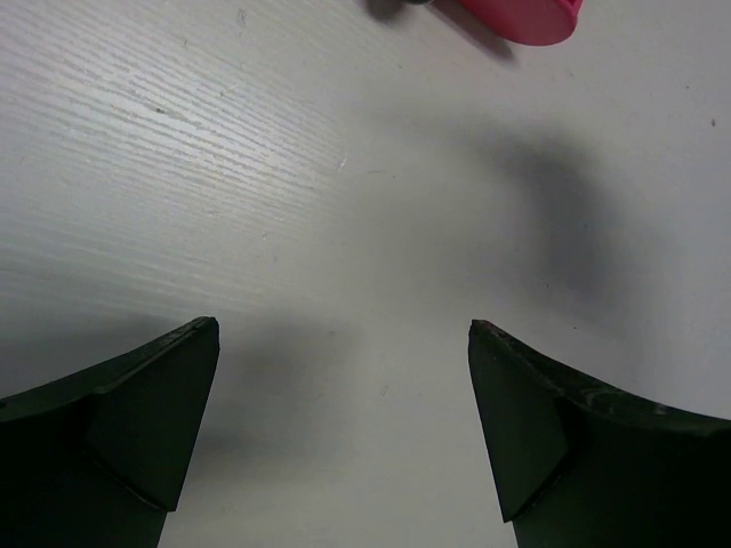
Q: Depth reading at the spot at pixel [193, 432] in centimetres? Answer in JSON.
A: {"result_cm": 12.9}
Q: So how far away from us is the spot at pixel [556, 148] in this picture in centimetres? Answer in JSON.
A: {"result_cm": 28.8}
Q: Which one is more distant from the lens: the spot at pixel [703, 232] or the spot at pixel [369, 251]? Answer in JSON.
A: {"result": "spot at pixel [703, 232]"}
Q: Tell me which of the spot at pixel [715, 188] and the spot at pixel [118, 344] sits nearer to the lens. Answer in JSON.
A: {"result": "spot at pixel [118, 344]"}
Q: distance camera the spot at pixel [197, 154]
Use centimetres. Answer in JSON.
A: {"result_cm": 18.2}
